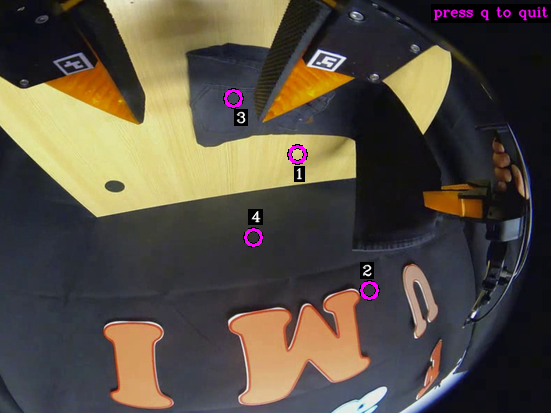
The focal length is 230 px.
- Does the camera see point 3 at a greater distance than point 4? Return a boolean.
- False
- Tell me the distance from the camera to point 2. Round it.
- 0.58 m.
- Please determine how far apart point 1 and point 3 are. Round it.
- 0.31 m.
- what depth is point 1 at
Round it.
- 0.61 m.
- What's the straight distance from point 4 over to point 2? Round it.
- 0.40 m.
